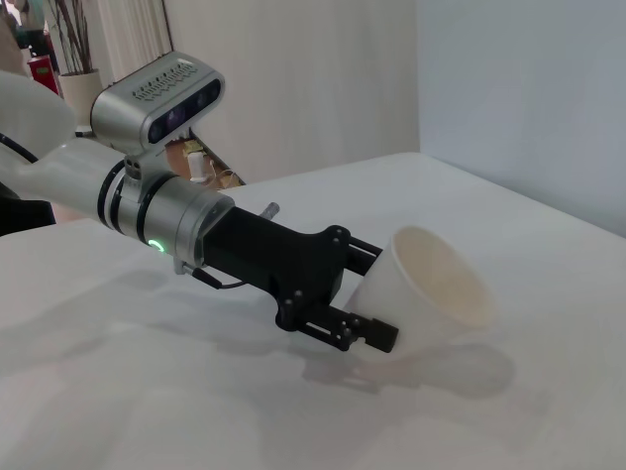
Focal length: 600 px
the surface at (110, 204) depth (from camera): 0.393 m
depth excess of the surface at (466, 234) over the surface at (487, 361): 0.194 m
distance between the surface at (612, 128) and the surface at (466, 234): 0.166 m
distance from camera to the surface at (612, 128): 0.560 m
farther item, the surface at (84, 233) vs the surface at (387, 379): the surface at (84, 233)
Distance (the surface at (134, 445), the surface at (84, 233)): 0.401 m
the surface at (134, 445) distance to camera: 0.378 m
